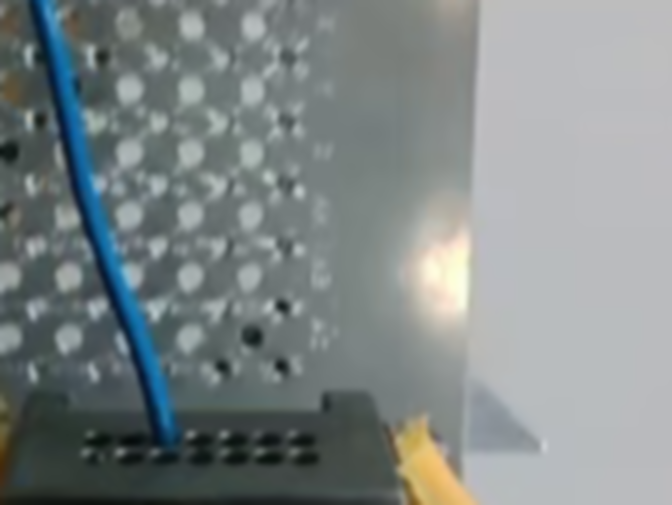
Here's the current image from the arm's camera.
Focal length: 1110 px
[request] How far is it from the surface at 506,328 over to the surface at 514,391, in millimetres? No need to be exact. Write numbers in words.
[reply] twenty-three millimetres
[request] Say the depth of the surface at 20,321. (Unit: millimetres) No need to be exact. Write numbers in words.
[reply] three hundred fifty-three millimetres
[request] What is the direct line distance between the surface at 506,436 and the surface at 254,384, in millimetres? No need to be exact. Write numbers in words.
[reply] ninety-five millimetres
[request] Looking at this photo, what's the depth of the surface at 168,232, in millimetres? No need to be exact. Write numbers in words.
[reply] three hundred sixty millimetres
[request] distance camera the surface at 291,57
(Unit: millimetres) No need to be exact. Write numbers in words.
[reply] three hundred sixty-three millimetres
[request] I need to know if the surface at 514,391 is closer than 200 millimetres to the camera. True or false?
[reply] false
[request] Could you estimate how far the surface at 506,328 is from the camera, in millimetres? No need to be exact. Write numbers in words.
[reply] four hundred two millimetres
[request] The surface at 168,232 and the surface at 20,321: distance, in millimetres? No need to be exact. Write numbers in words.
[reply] fifty-six millimetres
